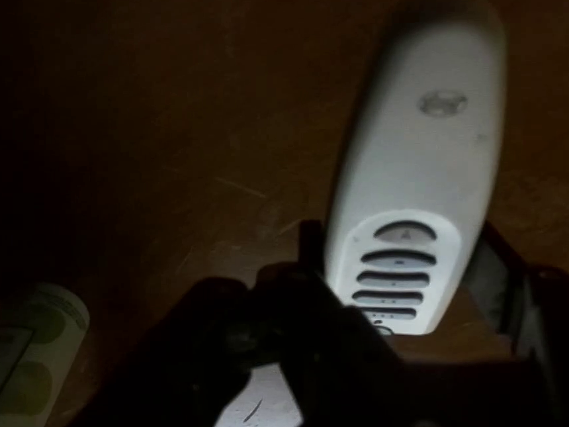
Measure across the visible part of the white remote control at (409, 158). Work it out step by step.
Real size: about 4.1 cm
Opposite edges: (346, 138), (493, 184)
Apparent size = sqrt((493 - 346)^2 + (184 - 138)^2) = 154 px
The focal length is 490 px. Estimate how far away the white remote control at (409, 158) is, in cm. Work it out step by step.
Depth = focal length * real size / apparent size = 490 * 4.1 / 154 = 13.0 cm
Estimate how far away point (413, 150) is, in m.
0.121
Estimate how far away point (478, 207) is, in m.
0.133
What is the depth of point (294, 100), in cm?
25.6
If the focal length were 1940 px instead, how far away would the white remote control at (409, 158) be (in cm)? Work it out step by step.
Depth = focal length * real size / apparent size = 1940 * 4.1 / 154 = 51.6 cm
